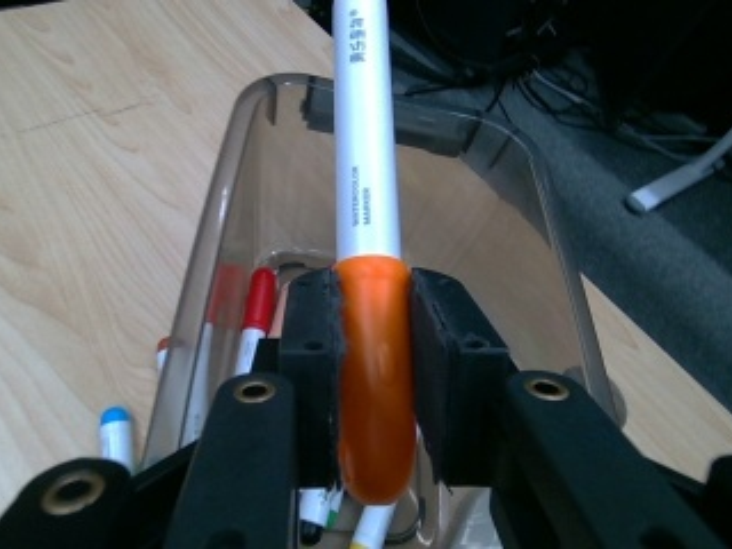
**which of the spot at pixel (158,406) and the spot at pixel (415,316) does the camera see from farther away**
the spot at pixel (158,406)

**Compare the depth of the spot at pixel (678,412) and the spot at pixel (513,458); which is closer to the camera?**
the spot at pixel (513,458)

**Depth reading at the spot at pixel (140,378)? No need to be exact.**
roughly 278 millimetres

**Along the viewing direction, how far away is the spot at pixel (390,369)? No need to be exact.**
roughly 96 millimetres

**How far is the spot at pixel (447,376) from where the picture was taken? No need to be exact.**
roughly 77 millimetres

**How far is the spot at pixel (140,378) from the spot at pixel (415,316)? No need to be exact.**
roughly 234 millimetres

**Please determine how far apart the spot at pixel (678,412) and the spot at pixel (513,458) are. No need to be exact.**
roughly 360 millimetres

